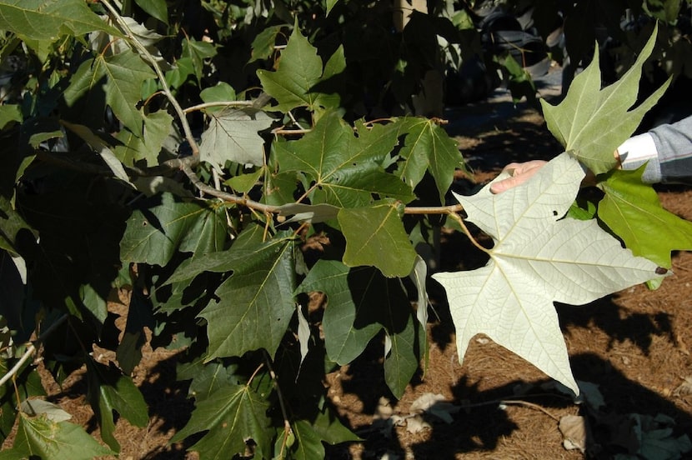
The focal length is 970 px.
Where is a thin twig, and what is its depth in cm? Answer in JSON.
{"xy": [226, 194], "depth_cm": 144.5}
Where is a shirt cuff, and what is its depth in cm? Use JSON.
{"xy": [641, 157], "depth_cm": 143.2}
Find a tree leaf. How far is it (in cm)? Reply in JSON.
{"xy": [536, 267], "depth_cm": 116.5}
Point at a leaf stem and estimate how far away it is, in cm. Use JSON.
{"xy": [218, 104], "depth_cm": 160.8}
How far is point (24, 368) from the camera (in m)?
1.55
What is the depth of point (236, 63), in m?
2.40
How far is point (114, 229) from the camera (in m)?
1.40
